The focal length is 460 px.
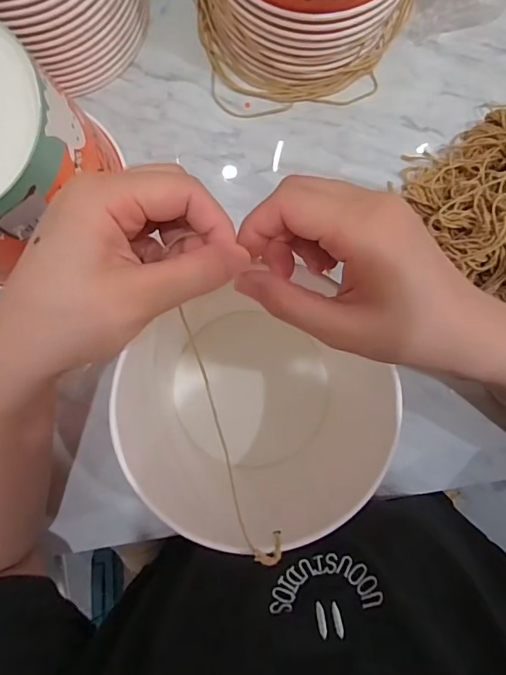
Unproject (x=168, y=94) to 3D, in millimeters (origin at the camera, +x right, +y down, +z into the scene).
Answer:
(-74, -213, 402)

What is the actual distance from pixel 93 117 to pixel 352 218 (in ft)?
0.96

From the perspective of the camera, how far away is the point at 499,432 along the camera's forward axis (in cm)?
39.7

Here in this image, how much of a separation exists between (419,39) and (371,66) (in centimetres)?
5.5

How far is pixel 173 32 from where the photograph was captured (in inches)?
15.91

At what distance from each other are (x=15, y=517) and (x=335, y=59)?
419mm

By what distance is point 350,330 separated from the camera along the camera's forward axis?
22.2 centimetres

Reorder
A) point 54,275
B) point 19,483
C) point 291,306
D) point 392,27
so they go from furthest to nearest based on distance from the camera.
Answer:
point 392,27 > point 19,483 > point 291,306 > point 54,275

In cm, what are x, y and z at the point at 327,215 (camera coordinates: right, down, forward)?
(3.4, -5.5, 20.6)

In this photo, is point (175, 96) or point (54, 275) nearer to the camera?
point (54, 275)

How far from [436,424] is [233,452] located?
0.18 m

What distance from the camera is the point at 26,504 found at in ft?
1.01

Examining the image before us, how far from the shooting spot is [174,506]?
10.81 inches

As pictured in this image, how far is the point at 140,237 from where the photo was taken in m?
0.25

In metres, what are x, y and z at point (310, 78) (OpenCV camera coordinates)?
(0.049, -0.221, 0.389)

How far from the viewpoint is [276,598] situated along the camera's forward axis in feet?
0.93

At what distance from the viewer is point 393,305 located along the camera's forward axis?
0.685 feet

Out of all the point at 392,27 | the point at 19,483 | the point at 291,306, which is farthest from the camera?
the point at 392,27

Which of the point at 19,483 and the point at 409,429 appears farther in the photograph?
the point at 409,429

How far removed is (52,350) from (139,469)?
0.352 feet

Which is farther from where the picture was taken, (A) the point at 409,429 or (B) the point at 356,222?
(A) the point at 409,429

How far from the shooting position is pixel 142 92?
40.1cm

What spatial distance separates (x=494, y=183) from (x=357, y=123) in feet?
0.42
